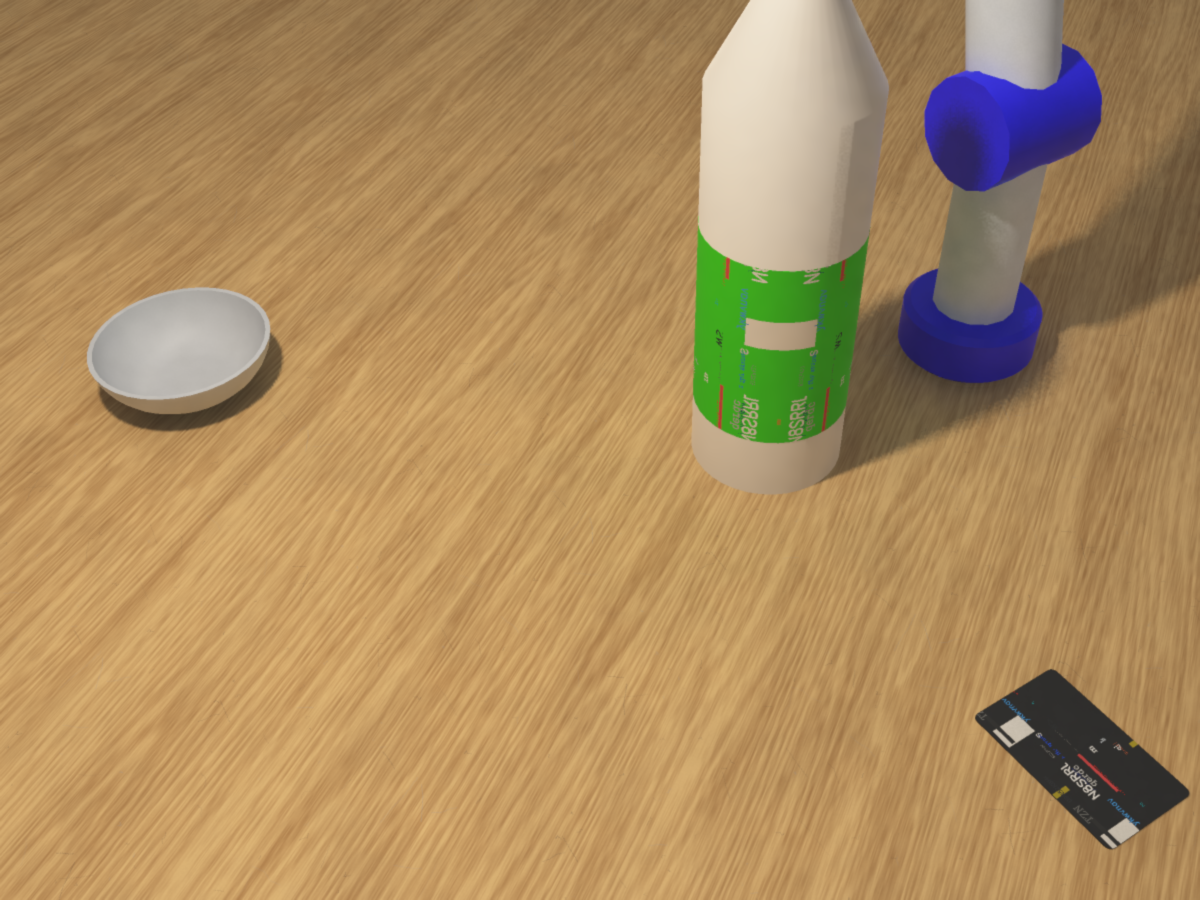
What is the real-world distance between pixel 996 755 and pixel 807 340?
223mm

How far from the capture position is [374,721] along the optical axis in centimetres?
64.7

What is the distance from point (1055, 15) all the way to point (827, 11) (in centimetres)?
17.8

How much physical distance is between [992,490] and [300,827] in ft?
1.370

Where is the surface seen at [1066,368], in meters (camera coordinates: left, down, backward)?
(-0.293, -0.051, -0.829)

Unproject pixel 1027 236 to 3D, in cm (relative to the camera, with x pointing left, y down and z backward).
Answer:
(-25.0, -12.5, -77.3)

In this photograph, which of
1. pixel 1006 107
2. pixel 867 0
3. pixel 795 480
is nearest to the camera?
pixel 1006 107

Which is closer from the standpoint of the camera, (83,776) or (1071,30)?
(83,776)

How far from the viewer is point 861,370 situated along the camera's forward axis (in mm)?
832

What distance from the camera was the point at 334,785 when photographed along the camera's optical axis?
0.621 metres

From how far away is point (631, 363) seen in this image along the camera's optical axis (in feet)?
2.766

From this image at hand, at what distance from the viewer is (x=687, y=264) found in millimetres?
921

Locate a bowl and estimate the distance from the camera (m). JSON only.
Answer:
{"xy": [180, 350], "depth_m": 0.857}

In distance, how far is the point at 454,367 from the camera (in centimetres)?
84.4

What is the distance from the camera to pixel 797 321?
0.669 m

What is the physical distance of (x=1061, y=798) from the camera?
605 millimetres

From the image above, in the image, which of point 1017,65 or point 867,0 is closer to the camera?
point 1017,65

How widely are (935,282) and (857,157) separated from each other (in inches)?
9.64
